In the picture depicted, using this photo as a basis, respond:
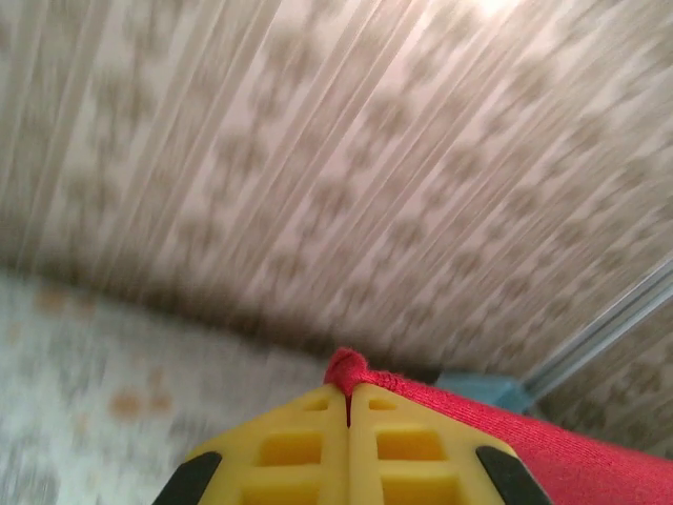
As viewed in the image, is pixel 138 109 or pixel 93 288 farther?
pixel 93 288

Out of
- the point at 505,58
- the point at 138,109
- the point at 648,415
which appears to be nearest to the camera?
the point at 138,109

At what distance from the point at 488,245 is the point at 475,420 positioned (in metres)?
0.635

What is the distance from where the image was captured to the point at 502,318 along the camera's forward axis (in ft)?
2.710

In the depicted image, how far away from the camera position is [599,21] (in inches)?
19.83

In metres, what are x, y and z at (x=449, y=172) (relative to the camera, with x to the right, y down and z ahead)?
(0.159, -0.118, 0.595)

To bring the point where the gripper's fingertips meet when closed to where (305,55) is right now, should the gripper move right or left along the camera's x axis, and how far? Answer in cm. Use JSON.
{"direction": "left", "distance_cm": 4.1}

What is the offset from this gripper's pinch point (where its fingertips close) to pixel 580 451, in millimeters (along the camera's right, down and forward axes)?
(63, 19, 15)

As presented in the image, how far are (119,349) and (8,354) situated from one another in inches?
4.66

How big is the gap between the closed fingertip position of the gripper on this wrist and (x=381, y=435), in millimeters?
24

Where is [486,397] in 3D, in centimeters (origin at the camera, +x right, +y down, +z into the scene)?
(33.3, 32.8, 92.8)

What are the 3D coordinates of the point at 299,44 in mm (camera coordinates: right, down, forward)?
(-46, -234, 458)

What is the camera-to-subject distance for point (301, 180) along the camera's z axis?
22.01 inches

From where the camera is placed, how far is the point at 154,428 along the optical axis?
499mm

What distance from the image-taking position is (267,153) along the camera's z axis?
52.7 cm

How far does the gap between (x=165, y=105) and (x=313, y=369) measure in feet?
1.601

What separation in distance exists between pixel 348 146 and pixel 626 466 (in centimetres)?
48.1

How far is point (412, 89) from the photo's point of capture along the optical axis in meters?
0.512

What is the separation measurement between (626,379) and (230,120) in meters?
0.903

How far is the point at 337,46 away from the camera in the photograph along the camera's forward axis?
466 millimetres

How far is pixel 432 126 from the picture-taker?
0.547 m

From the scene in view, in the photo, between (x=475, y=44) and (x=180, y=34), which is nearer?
(x=180, y=34)

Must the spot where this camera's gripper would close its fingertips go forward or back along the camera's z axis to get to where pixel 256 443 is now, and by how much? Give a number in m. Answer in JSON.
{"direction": "back", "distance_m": 0.026}

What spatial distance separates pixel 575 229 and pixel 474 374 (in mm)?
395

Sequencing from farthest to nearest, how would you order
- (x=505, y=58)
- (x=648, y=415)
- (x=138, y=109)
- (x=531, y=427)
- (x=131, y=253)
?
(x=648, y=415) → (x=131, y=253) → (x=505, y=58) → (x=138, y=109) → (x=531, y=427)

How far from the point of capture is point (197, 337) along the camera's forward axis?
64.5cm

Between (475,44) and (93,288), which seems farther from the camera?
(93,288)
